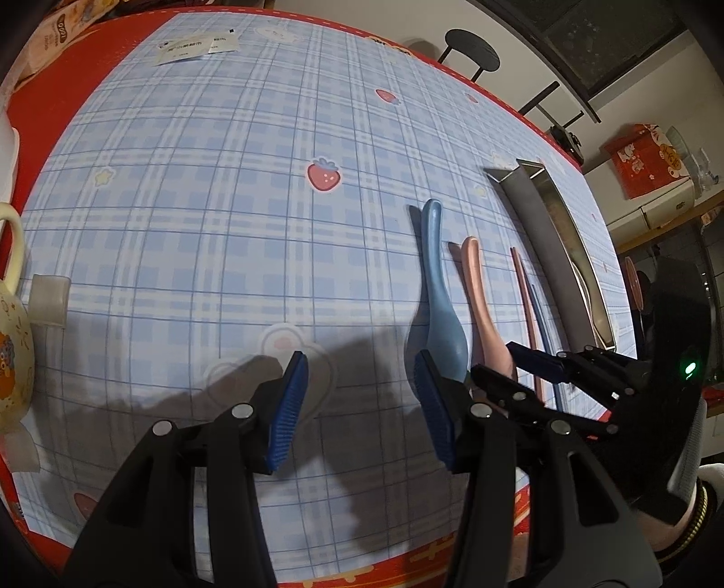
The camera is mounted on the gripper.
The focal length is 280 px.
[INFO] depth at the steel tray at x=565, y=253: 244 mm
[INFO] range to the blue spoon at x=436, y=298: 184 mm
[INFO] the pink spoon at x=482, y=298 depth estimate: 202 mm
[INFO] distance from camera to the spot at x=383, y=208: 198 mm
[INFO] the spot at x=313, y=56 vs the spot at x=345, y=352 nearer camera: The spot at x=345, y=352
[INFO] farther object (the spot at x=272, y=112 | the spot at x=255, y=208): The spot at x=272, y=112
